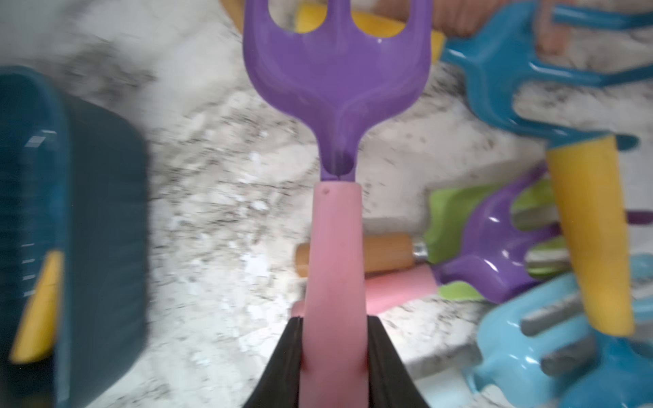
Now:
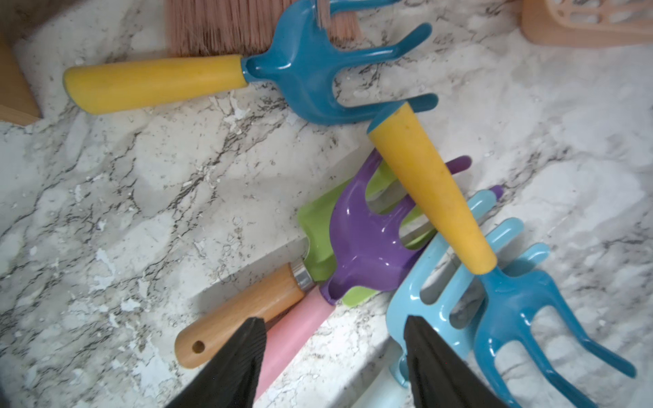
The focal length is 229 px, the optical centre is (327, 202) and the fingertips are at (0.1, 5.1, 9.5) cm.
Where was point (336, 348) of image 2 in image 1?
[410, 327]
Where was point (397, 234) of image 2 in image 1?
[523, 256]
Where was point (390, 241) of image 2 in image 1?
[511, 259]
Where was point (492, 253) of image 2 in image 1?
[631, 321]
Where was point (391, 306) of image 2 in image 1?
[486, 319]
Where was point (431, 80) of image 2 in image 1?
[623, 122]
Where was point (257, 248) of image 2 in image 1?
[378, 208]
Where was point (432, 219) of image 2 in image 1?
[578, 258]
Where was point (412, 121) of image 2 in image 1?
[611, 154]
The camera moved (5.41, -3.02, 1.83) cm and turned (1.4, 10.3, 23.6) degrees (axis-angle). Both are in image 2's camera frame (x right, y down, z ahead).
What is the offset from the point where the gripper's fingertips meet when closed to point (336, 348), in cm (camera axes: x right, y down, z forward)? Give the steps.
Match in image 1: (410, 327)
Lens distortion: small
Corrected for the turn = (410, 327) rotated by (-1.4, -10.3, -23.6) degrees = (409, 292)
Shift in x = 409 - 336 = 73 px
Pixels from centre = 409 - 327 = 82 px
Depth = (focal length * move right - pixels from centre * move ahead) / shift = (229 * 5.41 - 82 * 1.83) / 73 = (1238.89 - 150.06) / 73 = 1088.83 / 73 = 14.9 cm
Right of the camera: about 0.5 cm
Down from the camera: about 8.9 cm
Offset = (right, down, depth) - fingertips = (0.5, 8.9, 14.9) - (0.1, 5.1, 9.5) = (0.4, 3.8, 5.4) cm
Between the fingers? no
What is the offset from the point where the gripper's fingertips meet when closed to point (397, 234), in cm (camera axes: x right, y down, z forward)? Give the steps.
Match in image 1: (523, 256)
Lens distortion: small
Corrected for the turn = (523, 256) rotated by (-1.4, -10.3, -23.6) degrees = (467, 189)
Shift in x = 467 - 397 = 70 px
Pixels from centre = 467 - 327 = 140 px
Depth = (focal length * move right - pixels from centre * move ahead) / shift = (229 * 5.41 - 140 * 1.83) / 70 = (1238.89 - 256.2) / 70 = 982.69 / 70 = 14.0 cm
Right of the camera: about 4.3 cm
Down from the camera: about 1.8 cm
Offset = (right, down, depth) - fingertips = (4.3, 1.8, 14.0) - (0.1, 5.1, 9.5) = (4.2, -3.3, 4.5) cm
Between the fingers? no
